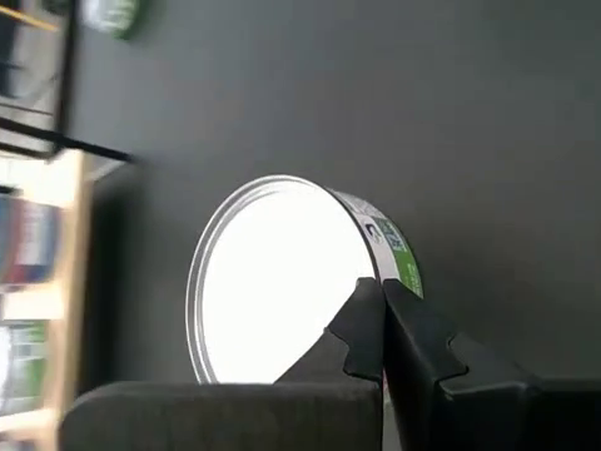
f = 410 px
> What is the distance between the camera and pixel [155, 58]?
Approximately 42.5 cm.
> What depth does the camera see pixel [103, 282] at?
Approximately 42.1 cm.
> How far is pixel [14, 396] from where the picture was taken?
Approximately 36.3 cm.
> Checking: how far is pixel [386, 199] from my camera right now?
Approximately 20.5 cm.
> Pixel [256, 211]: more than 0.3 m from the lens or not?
Nope.
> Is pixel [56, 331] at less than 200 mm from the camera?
Nope.
